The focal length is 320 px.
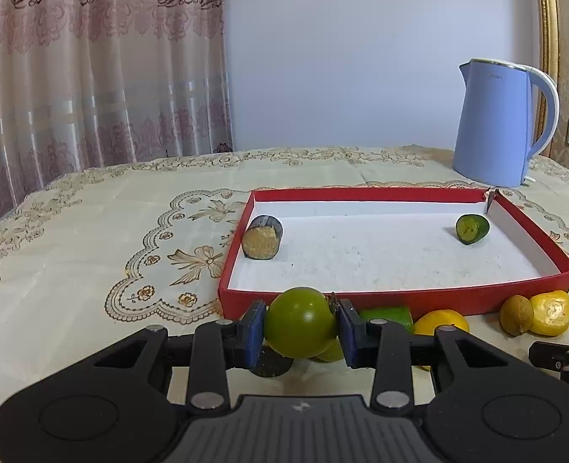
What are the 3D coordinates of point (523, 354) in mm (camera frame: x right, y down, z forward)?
(173, 91, 169)

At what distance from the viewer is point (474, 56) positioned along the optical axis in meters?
0.83

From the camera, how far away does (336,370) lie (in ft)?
0.61

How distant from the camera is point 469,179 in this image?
499 millimetres

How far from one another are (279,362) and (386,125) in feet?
3.65

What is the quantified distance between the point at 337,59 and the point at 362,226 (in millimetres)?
960

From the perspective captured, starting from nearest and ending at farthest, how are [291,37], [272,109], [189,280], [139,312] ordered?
1. [139,312]
2. [189,280]
3. [291,37]
4. [272,109]

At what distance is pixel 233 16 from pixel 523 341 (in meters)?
1.41

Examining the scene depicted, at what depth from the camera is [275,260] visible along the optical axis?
0.29 m

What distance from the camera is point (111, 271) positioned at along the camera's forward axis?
0.948 feet

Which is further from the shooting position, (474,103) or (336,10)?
(336,10)

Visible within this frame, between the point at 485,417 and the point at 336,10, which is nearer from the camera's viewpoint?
the point at 485,417

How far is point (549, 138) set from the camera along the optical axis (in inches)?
15.69

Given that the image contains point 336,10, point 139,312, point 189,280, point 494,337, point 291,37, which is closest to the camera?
point 494,337

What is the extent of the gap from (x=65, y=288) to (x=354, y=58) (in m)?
1.14

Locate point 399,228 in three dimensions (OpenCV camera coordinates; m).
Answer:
(0.128, -0.003, 0.337)

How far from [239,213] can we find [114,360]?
0.32 metres

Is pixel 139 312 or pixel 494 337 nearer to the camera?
pixel 494 337

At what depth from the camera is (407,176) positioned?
1.631 feet

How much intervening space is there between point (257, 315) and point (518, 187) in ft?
1.90

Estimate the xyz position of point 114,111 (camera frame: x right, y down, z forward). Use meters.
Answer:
(-0.538, -0.373, 0.842)

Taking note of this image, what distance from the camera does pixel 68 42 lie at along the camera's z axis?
1.959ft

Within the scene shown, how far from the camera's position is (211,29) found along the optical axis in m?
1.12
